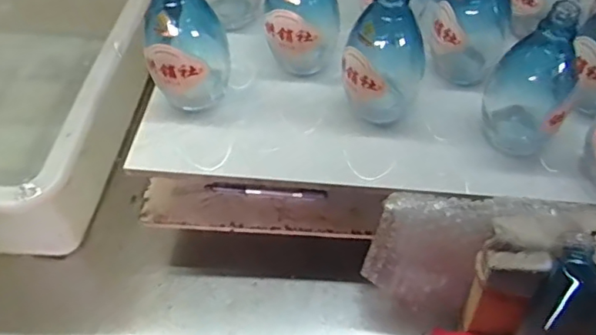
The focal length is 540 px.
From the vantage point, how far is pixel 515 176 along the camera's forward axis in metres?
0.496

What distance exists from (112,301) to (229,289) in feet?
0.422

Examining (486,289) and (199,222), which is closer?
(486,289)

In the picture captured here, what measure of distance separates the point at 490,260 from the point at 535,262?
1.35 inches

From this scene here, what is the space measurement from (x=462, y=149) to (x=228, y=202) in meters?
0.236

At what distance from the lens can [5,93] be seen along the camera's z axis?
26.99 inches

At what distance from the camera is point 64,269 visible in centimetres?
59.0

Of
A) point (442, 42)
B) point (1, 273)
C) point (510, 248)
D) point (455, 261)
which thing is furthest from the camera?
point (1, 273)

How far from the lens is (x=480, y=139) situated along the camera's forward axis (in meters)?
0.509

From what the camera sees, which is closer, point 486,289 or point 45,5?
point 486,289

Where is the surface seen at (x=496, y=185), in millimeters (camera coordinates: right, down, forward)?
(188, 18, 502)

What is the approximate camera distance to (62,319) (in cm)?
57.6

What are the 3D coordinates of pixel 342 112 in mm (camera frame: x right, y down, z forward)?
(46, -56, 555)

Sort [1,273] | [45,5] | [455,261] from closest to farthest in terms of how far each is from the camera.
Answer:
[455,261], [1,273], [45,5]

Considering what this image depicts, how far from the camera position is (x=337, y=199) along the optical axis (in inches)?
21.60

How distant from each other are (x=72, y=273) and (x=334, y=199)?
0.936 feet

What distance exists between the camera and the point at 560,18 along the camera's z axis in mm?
409

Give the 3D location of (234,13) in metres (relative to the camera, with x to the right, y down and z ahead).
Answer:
(-0.072, -0.177, 0.631)

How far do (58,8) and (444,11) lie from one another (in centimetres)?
49.8

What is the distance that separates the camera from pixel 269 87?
1.879 ft

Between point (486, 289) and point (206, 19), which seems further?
point (206, 19)

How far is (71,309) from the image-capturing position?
0.580 m

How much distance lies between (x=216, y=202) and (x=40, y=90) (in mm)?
306
